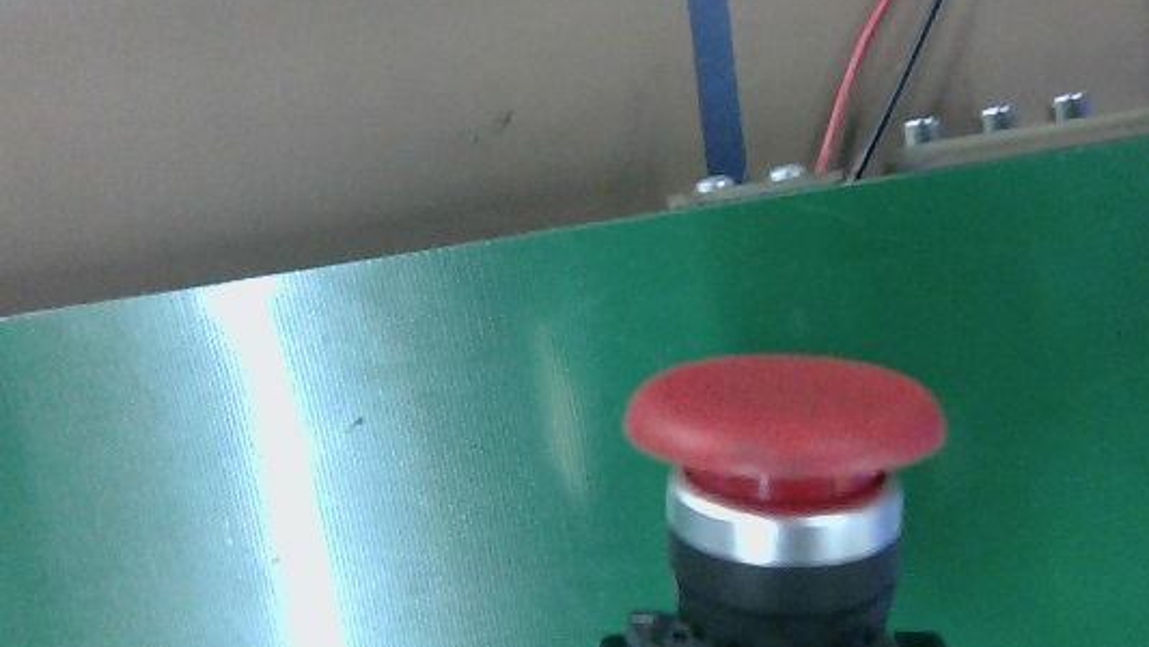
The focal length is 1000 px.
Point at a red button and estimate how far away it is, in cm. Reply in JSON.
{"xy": [783, 432], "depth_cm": 13.1}
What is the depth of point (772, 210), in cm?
19.1
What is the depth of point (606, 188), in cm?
26.2
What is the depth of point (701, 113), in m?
0.259
